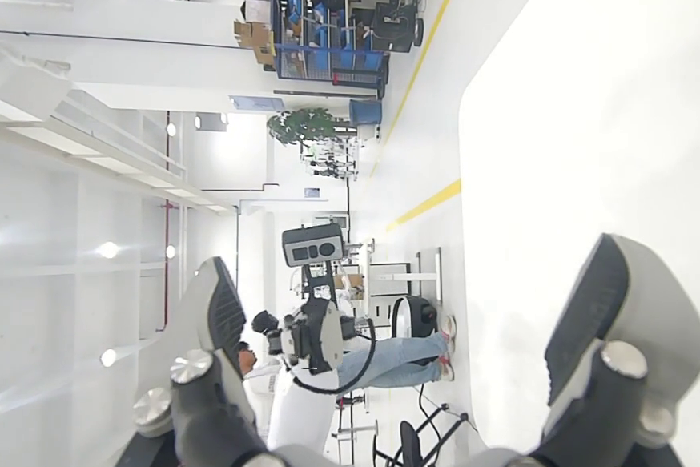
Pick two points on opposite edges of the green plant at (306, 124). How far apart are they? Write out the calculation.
Real span ≈ 111.0 cm
Opposite edges: (269, 130), (335, 121)
Span in pixels = √((335 − 269)² + (130 − 121)²) = 67 px
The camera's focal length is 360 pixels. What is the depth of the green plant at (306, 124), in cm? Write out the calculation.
Depth = focal length × real span ÷ span in pixels = 360 × 111.0 ÷ 67 = 596.4 cm
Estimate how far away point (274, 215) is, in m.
7.09
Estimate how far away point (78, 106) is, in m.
4.85
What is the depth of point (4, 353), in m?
3.91
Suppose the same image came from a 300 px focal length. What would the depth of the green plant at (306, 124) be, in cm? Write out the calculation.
Depth = focal length × real span ÷ span in pixels = 300 × 111.0 ÷ 67 = 497.0 cm
